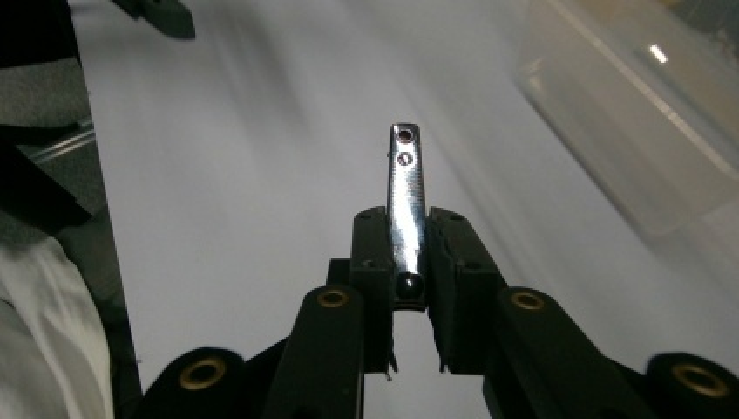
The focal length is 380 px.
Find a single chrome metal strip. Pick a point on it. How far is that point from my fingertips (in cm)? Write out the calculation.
Where the fingertips would meet: at (398, 231), depth ≈ 11.2 cm
Single chrome metal strip: at (405, 205), depth ≈ 9.4 cm
Ahead = object depth - fingertip depth = 9.4 - 11.2 = -1.8 cm
Right of the fingertips ≈ 0.0 cm
Down from the fingertips ≈ -0.8 cm
Straight-line distance = √(ahead² + right² + down²) = √((-1.8)² + 0.0² + (-0.8)²) = 2.0 cm
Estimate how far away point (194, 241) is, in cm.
22.6
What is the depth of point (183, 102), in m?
0.269
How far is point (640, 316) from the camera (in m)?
0.178
